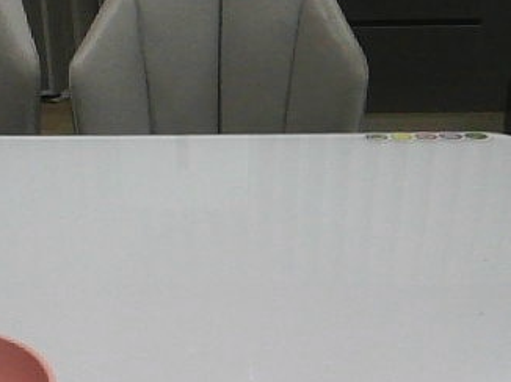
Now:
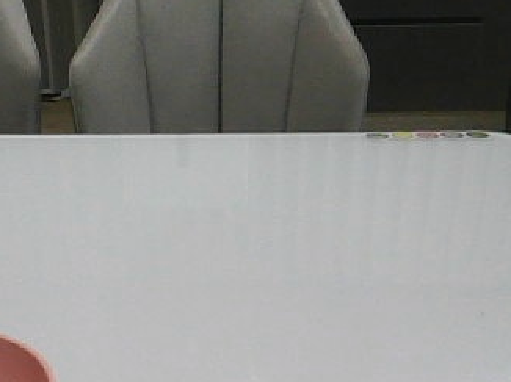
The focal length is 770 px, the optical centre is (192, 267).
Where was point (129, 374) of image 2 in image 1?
[129, 375]
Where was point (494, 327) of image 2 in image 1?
[493, 328]
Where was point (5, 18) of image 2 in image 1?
[5, 19]
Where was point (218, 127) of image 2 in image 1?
[217, 128]
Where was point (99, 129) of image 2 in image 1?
[98, 130]
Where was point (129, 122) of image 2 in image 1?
[128, 124]
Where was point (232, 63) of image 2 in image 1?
[232, 64]
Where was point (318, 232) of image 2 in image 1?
[318, 233]
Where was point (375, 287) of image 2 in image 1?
[374, 288]
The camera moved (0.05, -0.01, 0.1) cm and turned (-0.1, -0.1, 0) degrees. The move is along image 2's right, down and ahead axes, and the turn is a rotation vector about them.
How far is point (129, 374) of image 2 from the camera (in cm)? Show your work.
Match in image 1: (129, 375)
Lens distortion: small
Corrected for the turn = (129, 375) rotated by (0.1, 0.1, 0) degrees = (130, 374)
Disparity in x = 130 - 129 = 1 px, too small to triangulate
Estimated depth ≈ 44.5 cm
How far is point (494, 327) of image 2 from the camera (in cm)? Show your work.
Match in image 1: (493, 328)
Lens distortion: small
Corrected for the turn = (493, 328) rotated by (0.1, 0.1, 0) degrees = (495, 327)
Disparity in x = 495 - 494 = 1 px, too small to triangulate
Estimated depth ≈ 48.7 cm
